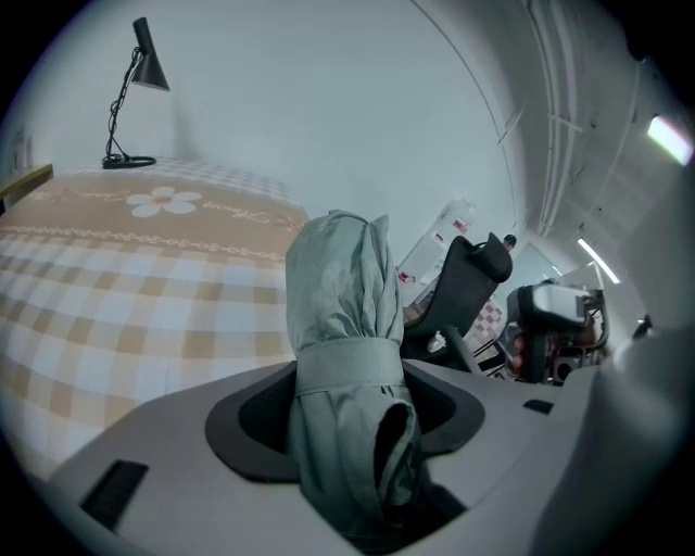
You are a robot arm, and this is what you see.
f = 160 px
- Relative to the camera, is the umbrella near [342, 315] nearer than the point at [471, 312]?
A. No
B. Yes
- B
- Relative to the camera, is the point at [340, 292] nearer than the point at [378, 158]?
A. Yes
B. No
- A
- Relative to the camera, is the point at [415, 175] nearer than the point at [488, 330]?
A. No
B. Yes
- B
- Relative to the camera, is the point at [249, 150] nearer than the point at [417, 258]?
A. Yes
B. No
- A
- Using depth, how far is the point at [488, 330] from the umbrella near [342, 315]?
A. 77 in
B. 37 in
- A
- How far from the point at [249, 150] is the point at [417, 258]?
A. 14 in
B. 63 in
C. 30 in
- B
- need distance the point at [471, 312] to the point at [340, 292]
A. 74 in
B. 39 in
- B
